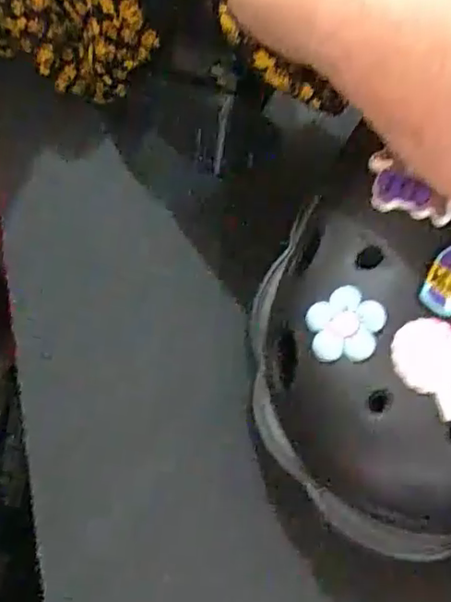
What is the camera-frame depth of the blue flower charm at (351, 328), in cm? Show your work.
Edge pixels: (305, 322), (386, 322)
Physical span across the view ≈ 2.5 cm
Span in pixels = 386 − 305 = 81 px
Focal length ≈ 600 px
Depth = focal length × physical span / span in pixels = 600 × 2.5 / 81 = 18.5 cm
